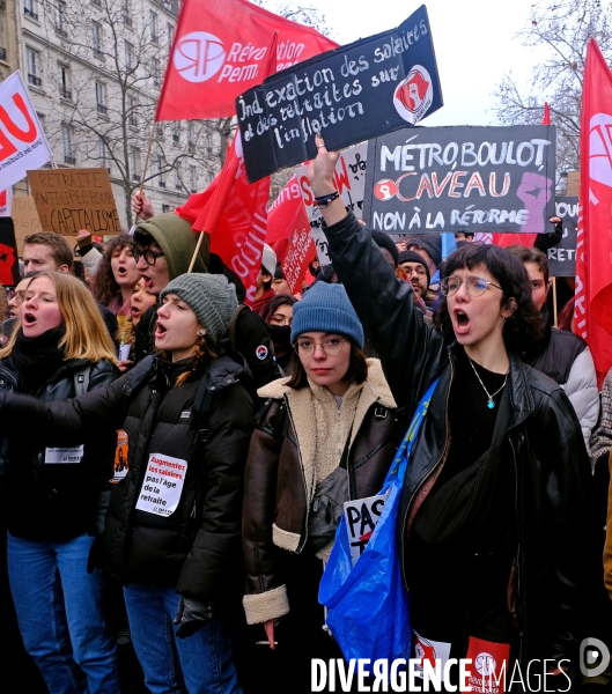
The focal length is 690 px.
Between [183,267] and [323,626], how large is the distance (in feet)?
6.63

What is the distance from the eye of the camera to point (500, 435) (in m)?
2.16

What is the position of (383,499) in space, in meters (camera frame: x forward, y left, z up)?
(2.33, -0.26, -0.52)

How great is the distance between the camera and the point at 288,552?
2602 mm

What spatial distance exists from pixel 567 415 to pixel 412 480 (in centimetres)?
54

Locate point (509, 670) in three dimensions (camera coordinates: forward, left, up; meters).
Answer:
(2.16, -0.64, -1.02)

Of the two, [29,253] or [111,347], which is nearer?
[111,347]

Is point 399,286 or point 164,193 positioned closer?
point 399,286

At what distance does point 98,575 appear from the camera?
297 cm

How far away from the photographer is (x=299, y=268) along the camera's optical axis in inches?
223

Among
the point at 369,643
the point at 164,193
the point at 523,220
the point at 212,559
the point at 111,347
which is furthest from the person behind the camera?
the point at 164,193

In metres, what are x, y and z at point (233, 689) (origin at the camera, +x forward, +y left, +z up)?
(2.71, 0.29, -1.35)

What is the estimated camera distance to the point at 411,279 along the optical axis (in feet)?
16.8

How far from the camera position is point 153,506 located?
2.64 meters

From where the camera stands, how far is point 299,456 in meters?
2.55

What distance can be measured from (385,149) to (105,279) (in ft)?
6.78

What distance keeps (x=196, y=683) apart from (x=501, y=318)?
5.84 feet

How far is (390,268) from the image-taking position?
2219mm

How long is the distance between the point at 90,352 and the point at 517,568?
1987mm

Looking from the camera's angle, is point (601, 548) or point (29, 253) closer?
point (601, 548)

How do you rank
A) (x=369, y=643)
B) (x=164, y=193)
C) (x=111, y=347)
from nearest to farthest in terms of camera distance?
(x=369, y=643)
(x=111, y=347)
(x=164, y=193)

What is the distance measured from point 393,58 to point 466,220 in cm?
153

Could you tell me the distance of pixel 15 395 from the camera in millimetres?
2750
